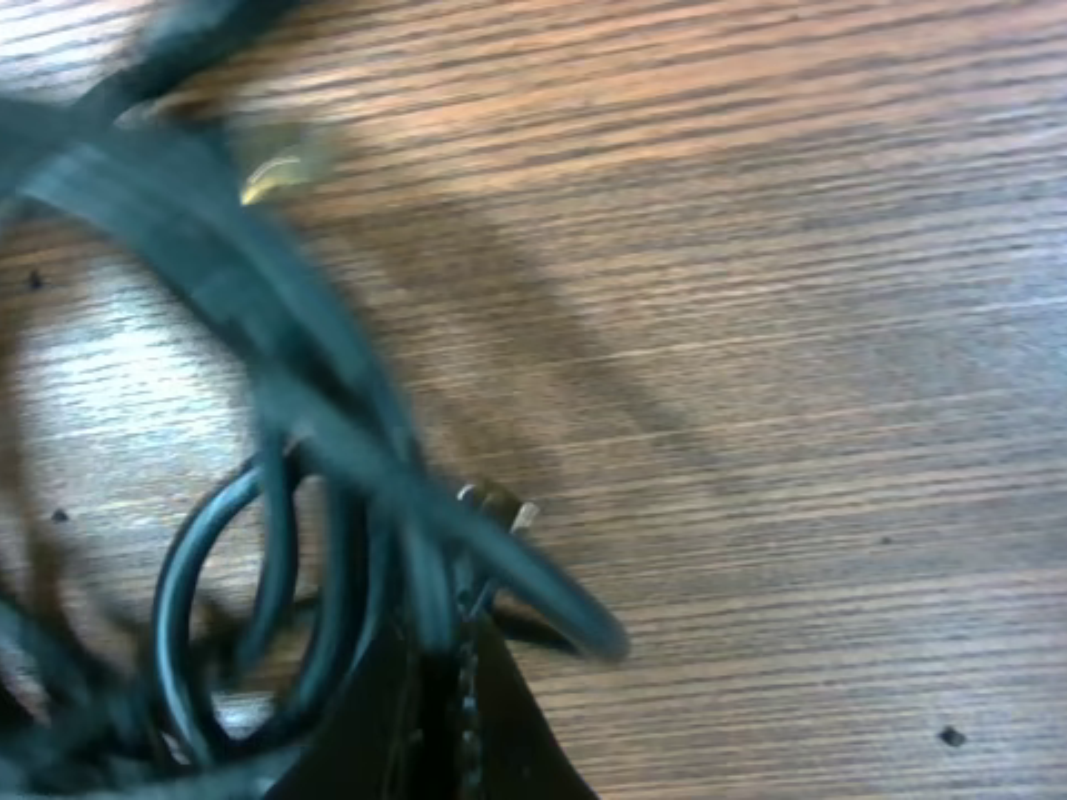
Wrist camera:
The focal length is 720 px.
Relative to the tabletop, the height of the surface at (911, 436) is 0.0 centimeters.
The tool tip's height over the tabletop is 4.0 centimeters.
